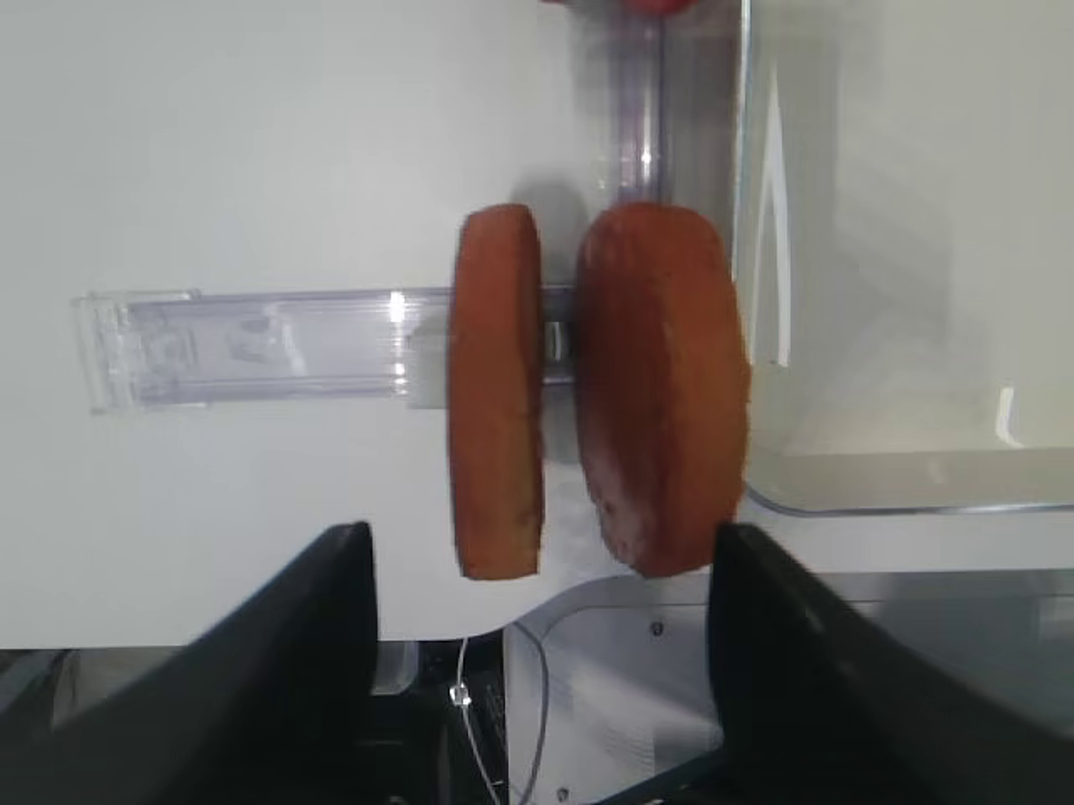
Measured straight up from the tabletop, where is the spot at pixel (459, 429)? 10.0 centimetres
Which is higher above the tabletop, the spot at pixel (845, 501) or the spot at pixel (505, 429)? The spot at pixel (505, 429)
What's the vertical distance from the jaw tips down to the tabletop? 14.8 centimetres
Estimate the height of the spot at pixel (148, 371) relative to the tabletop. 0.0 centimetres
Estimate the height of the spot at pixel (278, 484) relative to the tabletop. 0.0 centimetres
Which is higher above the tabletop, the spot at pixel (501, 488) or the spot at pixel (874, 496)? The spot at pixel (501, 488)
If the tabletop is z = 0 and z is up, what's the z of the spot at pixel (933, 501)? 2.3 centimetres
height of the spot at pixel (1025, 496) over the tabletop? 2.3 centimetres
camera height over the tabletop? 25.7 centimetres
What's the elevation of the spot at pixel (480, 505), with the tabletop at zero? 10.1 centimetres
